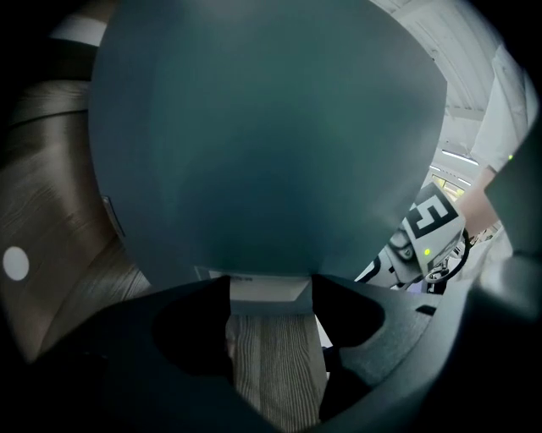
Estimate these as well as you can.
distance from camera to pixel x=319, y=267?
A: 8.4 cm
B: 18.1 cm
A
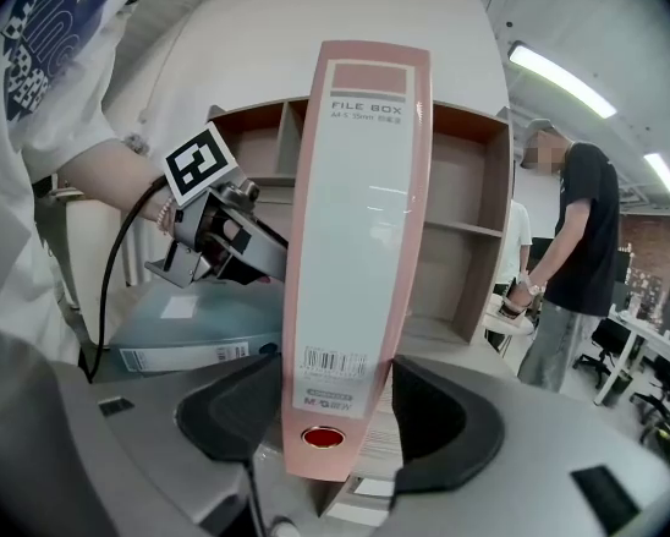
distance from camera to pixel x=405, y=395?
A: 5.0 cm
B: 7.4 cm
B
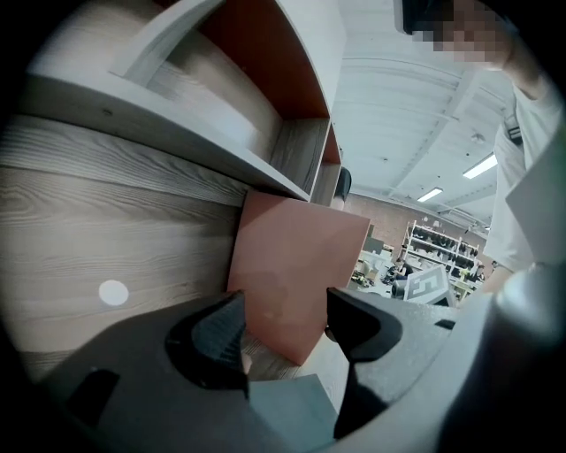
distance from camera to pixel x=313, y=180?
A: 12.8 cm
B: 61.5 cm
C: 28.1 cm
C
